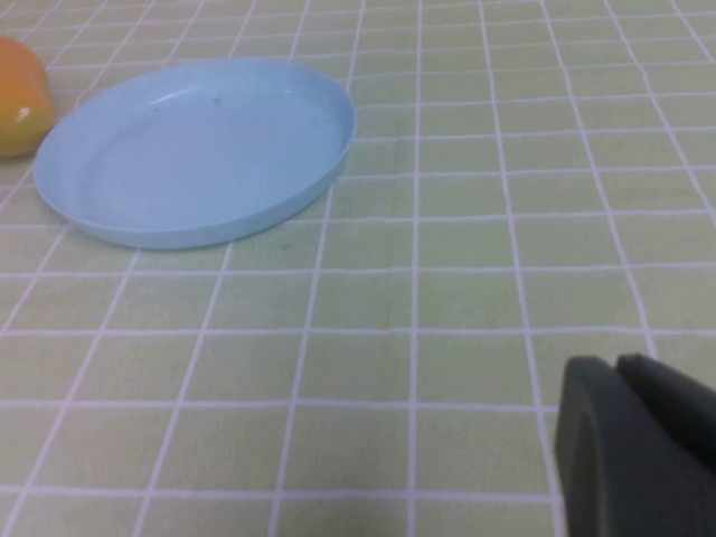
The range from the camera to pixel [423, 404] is two hundred seventy-nine millimetres.
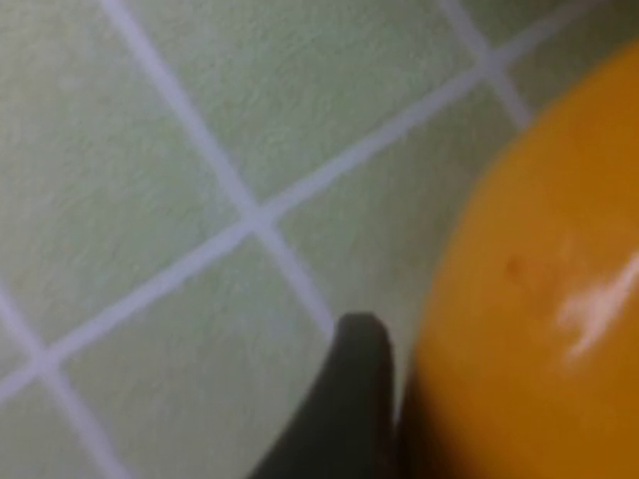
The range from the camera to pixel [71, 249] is one hundred sixty-five millimetres.
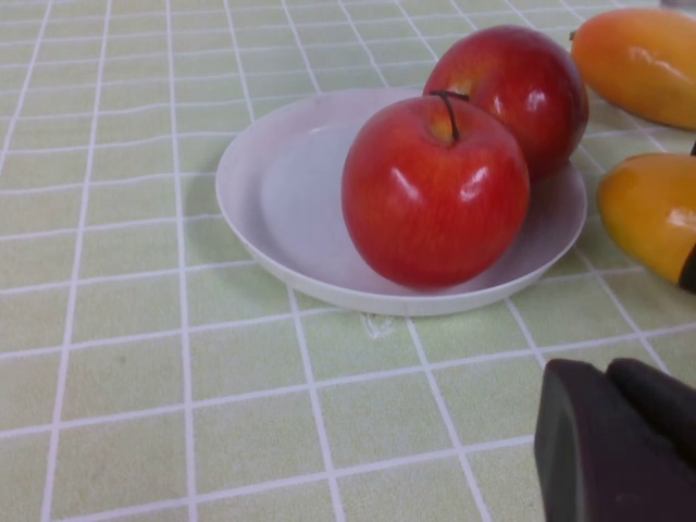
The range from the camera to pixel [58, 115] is four hundred seventeen millimetres.
